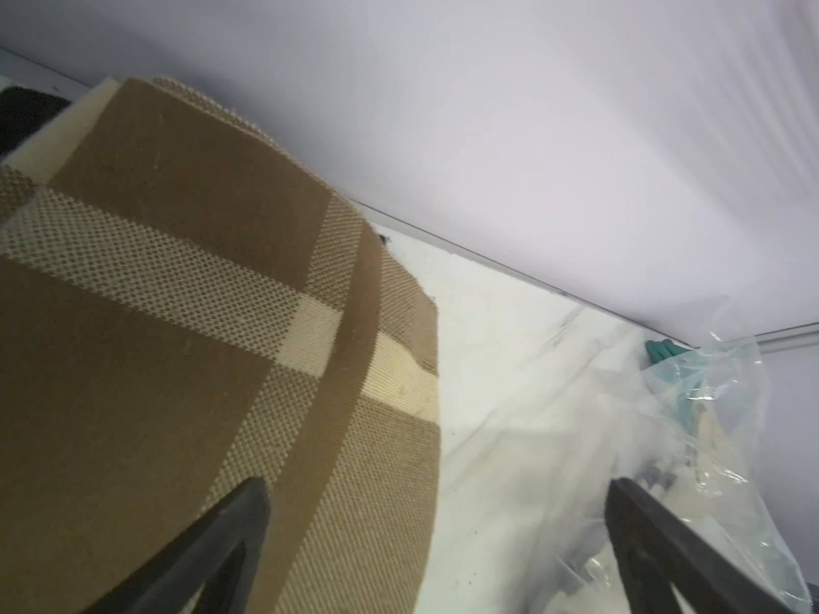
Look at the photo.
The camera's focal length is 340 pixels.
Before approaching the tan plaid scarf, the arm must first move 10.2 centimeters left and 1.6 centimeters up.
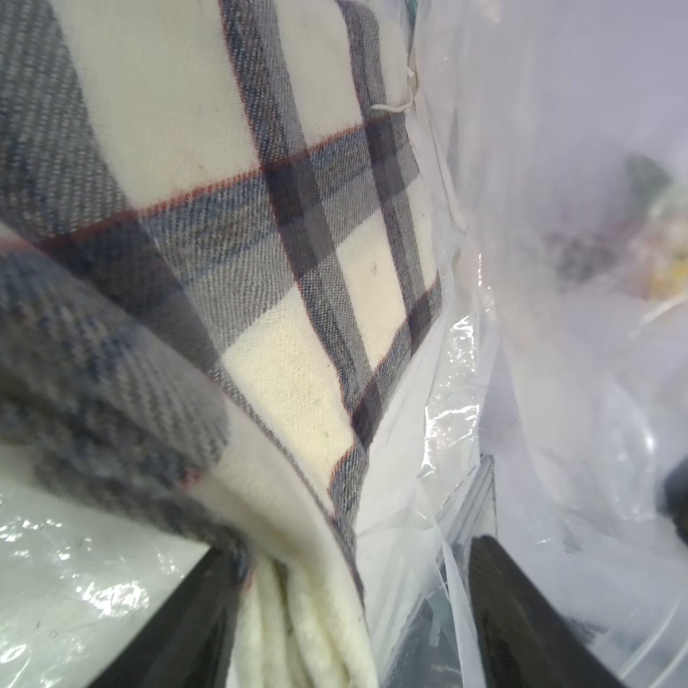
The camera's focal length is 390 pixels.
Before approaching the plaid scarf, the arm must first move 7.1 centimeters left and 5.3 centimeters up.
